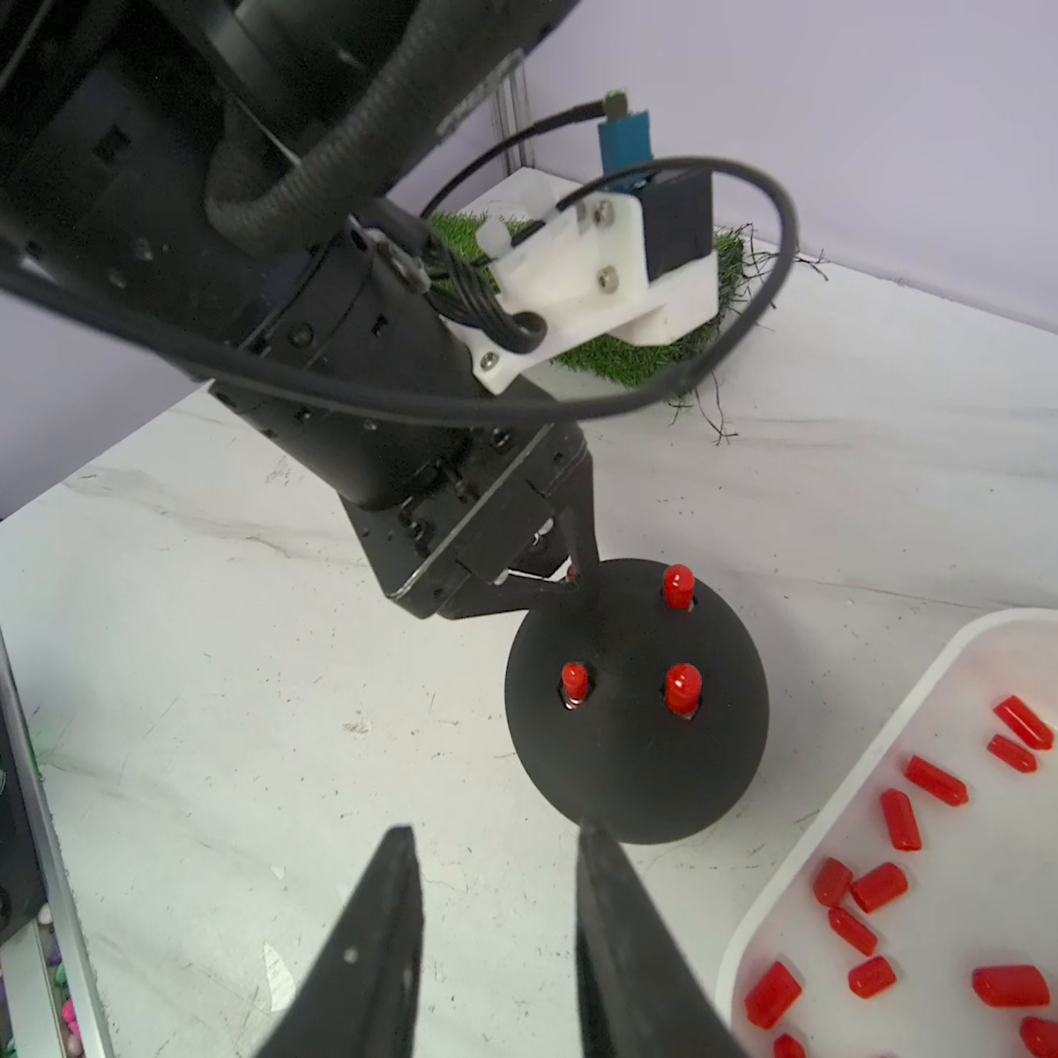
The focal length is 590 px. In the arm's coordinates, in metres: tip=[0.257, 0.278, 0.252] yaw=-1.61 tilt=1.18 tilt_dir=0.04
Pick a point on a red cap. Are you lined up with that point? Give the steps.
Red cap: at (684, 681)
Spot straight below the gripper: (583, 990)
Gap right in the picture ≈ 0.051 m
Gap up in the picture ≈ 0.074 m
Picture right, in the arm's axes = (cos(yaw), sin(yaw)) = (cos(-1.61), sin(-1.61)) = (-0.039, -0.999)
Picture up, in the arm's axes = (-sin(yaw), cos(yaw)) = (0.999, -0.039)
Move = gap right × picture right + gap up × picture up = 0.051 × (-0.039, -0.999) + 0.074 × (0.999, -0.039) = (0.072, -0.054) m
Goal = tip + move = (0.257, 0.278) + (0.072, -0.054) = (0.329, 0.224) m
Length of the move = √(0.072² + (-0.054)²) = 0.090 m
Lined up (within 0.02 m)? 0.090 ≥ 0.02, so no
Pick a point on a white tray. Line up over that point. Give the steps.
White tray: at (1024, 875)
Spot straight below the gripper: (583, 990)
Gap right in the picture ≈ 0.196 m
Gap up in the picture ≈ 0.037 m
Picture right, in the arm's axes = (cos(yaw), sin(yaw)) = (cos(-1.61), sin(-1.61)) = (-0.039, -0.999)
Picture up, in the arm's axes = (-sin(yaw), cos(yaw)) = (0.999, -0.039)
Move = gap right × picture right + gap up × picture up = 0.196 × (-0.039, -0.999) + 0.037 × (0.999, -0.039) = (0.029, -0.197) m
Goal = tip + move = (0.257, 0.278) + (0.029, -0.197) = (0.286, 0.081) m
Length of the move = √(0.029² + (-0.197)²) = 0.199 m
Lined up before moving (within 0.02 m)? 0.199 ≥ 0.02, so no
